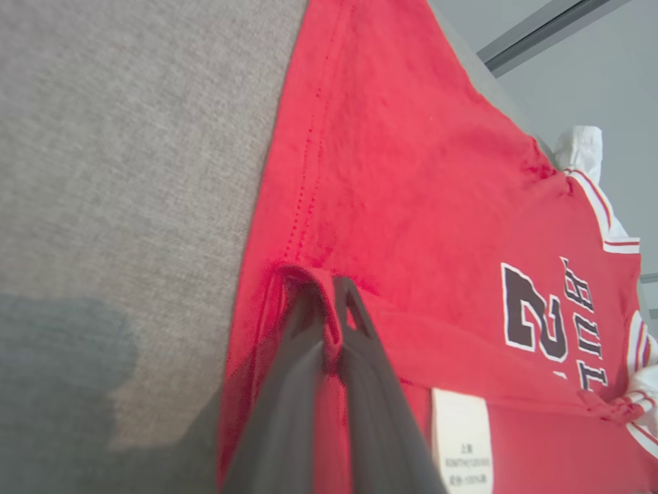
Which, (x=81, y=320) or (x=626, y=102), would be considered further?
(x=626, y=102)

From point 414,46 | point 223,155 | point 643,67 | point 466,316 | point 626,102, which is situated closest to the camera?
point 223,155

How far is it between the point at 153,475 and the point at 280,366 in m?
0.04

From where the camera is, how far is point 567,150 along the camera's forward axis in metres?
0.29

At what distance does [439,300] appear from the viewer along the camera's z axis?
0.445 ft

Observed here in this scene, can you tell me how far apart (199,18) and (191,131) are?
0.126ft

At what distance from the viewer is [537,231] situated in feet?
0.71

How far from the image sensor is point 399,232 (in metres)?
0.13

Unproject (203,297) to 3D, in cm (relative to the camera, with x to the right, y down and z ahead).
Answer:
(-3.0, 1.2, 8.1)

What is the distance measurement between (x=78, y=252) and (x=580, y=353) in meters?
0.28

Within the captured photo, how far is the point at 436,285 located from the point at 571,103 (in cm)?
66.0

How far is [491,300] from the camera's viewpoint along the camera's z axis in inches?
6.35

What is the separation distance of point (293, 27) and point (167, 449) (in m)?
0.14

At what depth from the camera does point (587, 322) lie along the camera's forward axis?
0.24m

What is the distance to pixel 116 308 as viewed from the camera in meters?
0.07

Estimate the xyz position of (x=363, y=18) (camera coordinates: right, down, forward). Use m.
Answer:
(0.015, -0.096, 0.144)

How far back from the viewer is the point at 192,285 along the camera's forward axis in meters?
0.08

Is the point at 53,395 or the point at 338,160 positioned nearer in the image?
the point at 53,395

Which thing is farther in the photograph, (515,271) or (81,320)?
(515,271)

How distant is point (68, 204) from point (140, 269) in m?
0.02

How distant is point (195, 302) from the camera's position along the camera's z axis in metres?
0.08

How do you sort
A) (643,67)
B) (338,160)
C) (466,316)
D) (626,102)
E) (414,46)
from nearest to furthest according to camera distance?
(338,160)
(466,316)
(414,46)
(643,67)
(626,102)

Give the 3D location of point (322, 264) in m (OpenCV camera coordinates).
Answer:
(-0.002, 0.005, 0.103)
